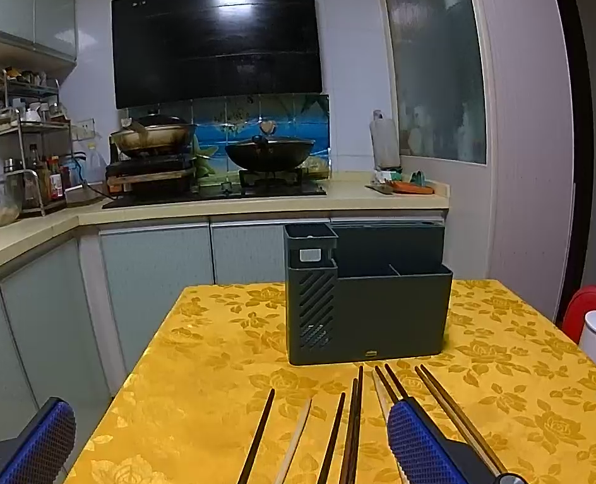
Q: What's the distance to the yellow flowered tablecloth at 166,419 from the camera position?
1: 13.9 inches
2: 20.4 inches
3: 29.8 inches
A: 1
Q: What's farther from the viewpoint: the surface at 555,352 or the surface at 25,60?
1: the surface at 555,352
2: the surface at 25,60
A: 2
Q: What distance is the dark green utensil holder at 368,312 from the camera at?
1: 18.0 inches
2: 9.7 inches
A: 1
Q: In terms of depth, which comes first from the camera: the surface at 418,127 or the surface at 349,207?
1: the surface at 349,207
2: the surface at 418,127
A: 1
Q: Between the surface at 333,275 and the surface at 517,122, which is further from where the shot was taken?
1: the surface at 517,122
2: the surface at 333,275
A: 1
